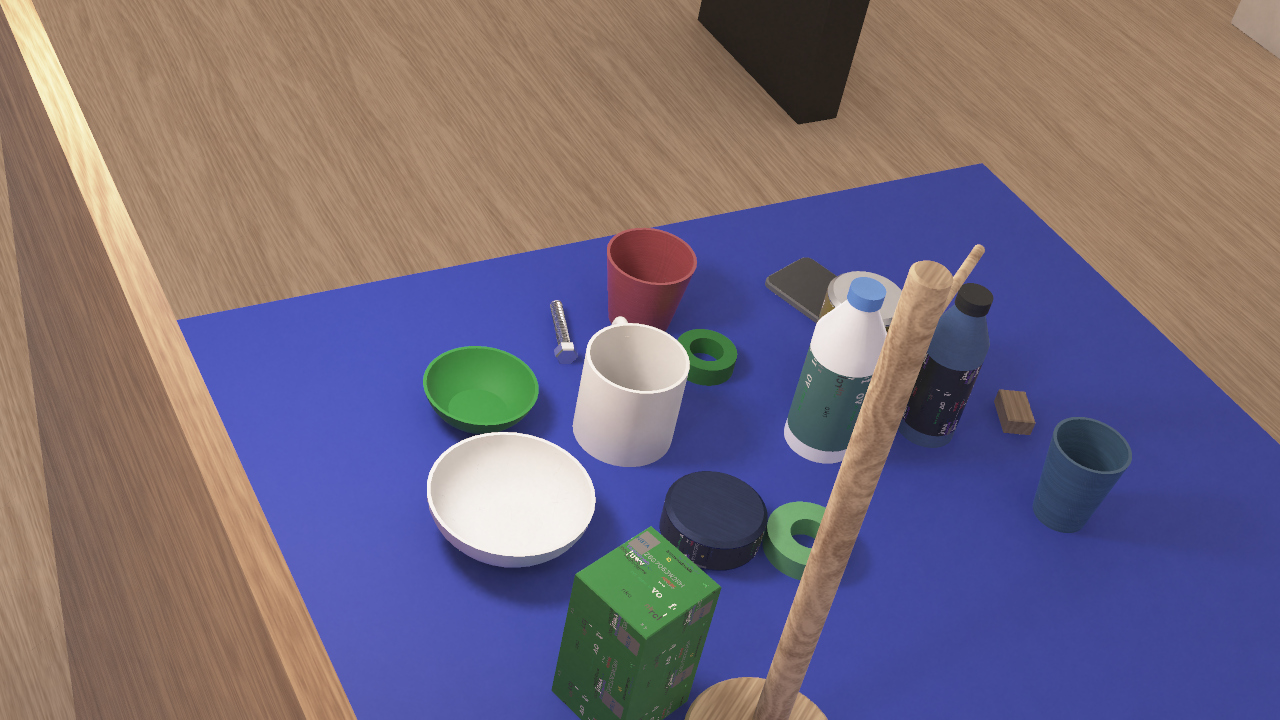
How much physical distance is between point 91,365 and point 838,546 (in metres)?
0.498

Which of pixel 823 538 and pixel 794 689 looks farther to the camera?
pixel 794 689

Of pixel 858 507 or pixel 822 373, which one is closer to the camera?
pixel 858 507

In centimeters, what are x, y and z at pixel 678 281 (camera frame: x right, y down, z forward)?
(3.5, -7.1, 141.8)

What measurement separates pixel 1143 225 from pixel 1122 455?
179.6 centimetres

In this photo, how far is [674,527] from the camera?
1255mm

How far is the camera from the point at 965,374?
4.465 ft

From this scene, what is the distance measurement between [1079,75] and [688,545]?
2.472 metres

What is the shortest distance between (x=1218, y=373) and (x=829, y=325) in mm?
1624

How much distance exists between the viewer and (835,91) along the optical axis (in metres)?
3.063

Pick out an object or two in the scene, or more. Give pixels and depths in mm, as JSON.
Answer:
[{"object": "bottle", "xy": [837, 374], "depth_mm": 1314}, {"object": "cup", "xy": [649, 265], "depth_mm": 1488}]

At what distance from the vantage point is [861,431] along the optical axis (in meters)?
0.919

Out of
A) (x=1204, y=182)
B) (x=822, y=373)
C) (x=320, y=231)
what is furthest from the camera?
(x=1204, y=182)

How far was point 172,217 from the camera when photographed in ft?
8.401

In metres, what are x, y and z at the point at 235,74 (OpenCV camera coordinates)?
(-0.747, -0.527, 2.897)

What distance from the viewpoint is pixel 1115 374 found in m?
1.543

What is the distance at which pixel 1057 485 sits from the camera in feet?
4.372

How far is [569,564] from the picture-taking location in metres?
1.248
